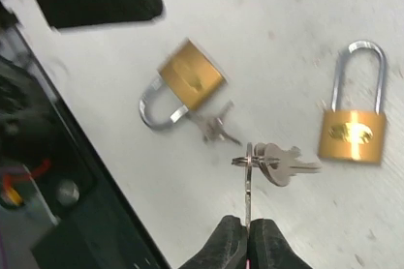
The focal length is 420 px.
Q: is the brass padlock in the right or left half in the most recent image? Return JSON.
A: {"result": "right"}
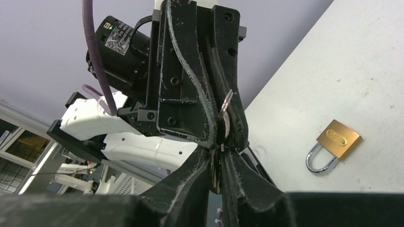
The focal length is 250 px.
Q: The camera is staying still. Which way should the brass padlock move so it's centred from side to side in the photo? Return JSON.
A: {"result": "left"}
